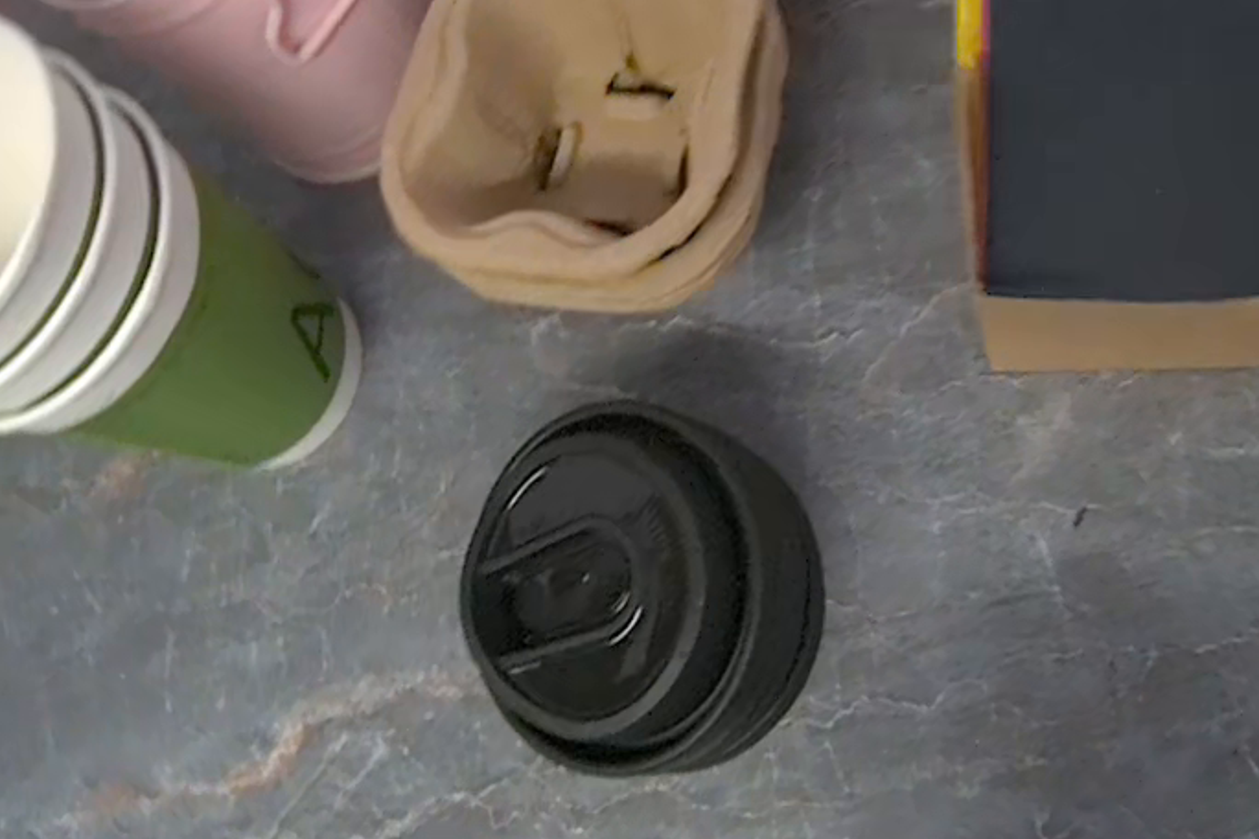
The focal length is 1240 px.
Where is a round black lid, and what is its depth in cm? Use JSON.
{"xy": [600, 574], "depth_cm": 31.3}
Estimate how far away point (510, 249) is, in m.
0.324
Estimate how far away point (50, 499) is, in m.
0.431
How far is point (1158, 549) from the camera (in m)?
0.323
